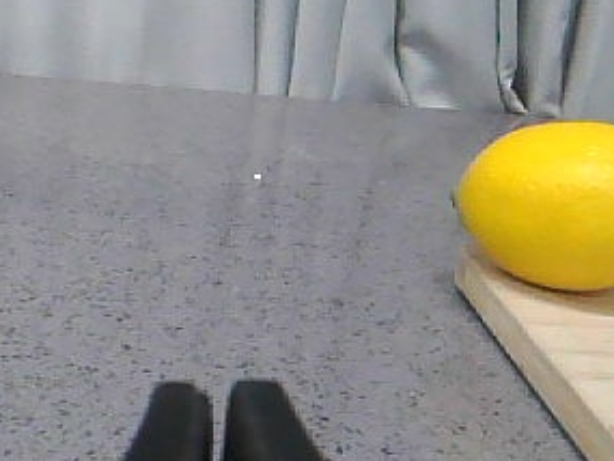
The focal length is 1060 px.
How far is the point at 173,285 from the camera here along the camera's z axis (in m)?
0.44

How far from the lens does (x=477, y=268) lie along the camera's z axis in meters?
0.45

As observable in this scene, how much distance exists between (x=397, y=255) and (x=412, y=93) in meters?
0.33

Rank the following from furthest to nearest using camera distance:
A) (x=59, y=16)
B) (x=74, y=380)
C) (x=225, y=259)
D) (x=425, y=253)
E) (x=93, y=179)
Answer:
(x=59, y=16), (x=93, y=179), (x=425, y=253), (x=225, y=259), (x=74, y=380)

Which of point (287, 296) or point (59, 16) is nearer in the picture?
point (287, 296)

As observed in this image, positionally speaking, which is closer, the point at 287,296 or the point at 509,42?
the point at 287,296

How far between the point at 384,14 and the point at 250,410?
2.292 ft

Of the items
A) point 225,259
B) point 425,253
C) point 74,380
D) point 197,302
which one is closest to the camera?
point 74,380

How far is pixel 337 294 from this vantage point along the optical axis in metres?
0.46

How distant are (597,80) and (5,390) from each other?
595 millimetres

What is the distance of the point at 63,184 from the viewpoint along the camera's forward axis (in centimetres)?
54.8

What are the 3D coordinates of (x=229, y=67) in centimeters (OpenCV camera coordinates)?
(-5.8, -12.1, 78.4)

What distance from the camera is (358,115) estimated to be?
76.1 cm

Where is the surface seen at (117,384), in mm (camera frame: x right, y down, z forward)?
(-64, 52, 360)

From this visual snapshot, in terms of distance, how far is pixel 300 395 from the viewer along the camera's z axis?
36.9 cm

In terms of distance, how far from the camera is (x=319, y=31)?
779 mm

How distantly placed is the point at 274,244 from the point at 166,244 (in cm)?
5.2

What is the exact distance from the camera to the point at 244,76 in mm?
790

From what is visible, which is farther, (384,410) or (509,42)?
(509,42)

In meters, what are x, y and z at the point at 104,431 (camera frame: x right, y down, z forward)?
(-0.063, 0.062, 0.331)

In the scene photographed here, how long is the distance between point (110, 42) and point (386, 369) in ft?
1.49

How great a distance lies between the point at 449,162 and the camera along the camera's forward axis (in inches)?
26.44

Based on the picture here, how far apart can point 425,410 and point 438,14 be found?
0.47 m
